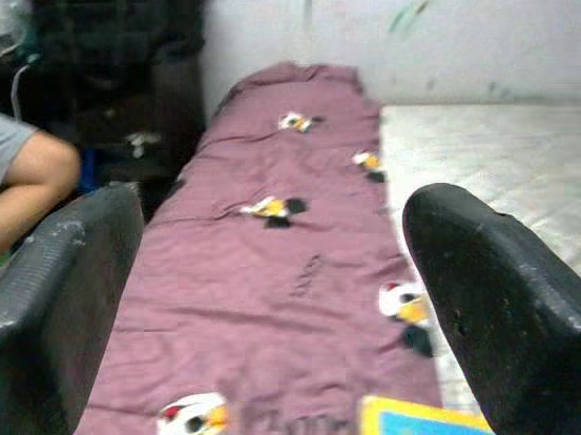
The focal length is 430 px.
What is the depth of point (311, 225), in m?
0.789
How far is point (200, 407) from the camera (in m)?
0.473
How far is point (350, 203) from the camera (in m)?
0.842
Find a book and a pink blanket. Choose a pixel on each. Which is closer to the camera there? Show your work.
Book: at (386, 416), depth: about 44.4 cm
Pink blanket: at (250, 313), depth: about 60.2 cm
Depths: 44.4 < 60.2
Answer: book
